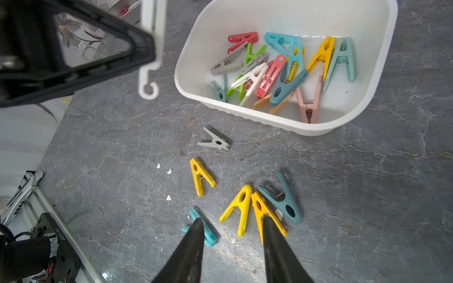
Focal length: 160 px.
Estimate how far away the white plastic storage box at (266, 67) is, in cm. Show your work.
Real span ≈ 24.2 cm
Opposite edges: (175, 67), (382, 67)
Span in pixels = 382 − 175 = 207 px
Distance from the camera = focal length × real span ÷ span in pixels = 160 × 24.2 ÷ 207 = 18.7 cm
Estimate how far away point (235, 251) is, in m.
0.208
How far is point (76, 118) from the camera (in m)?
0.474
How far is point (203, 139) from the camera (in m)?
0.272
